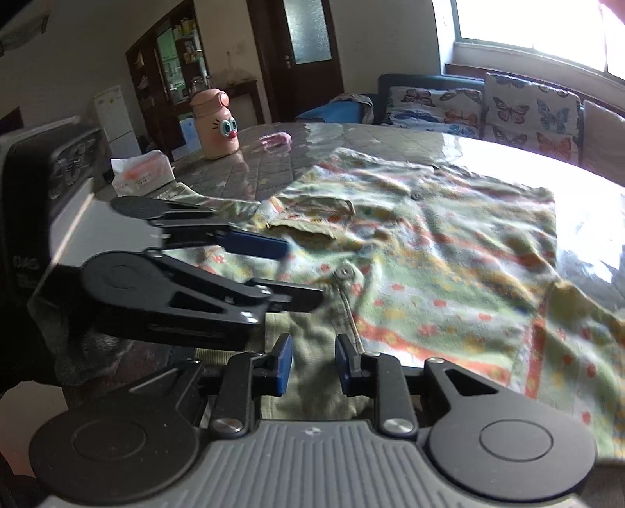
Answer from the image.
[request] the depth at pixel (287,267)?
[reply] 23.5 cm
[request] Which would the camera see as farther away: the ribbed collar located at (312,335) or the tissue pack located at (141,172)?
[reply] the tissue pack
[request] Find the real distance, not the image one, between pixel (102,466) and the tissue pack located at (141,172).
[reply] 56.4 cm
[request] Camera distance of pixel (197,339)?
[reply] 11.5 cm
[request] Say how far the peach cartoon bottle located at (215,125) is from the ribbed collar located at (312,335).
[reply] 52.0 cm
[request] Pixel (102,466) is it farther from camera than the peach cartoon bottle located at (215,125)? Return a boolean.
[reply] false
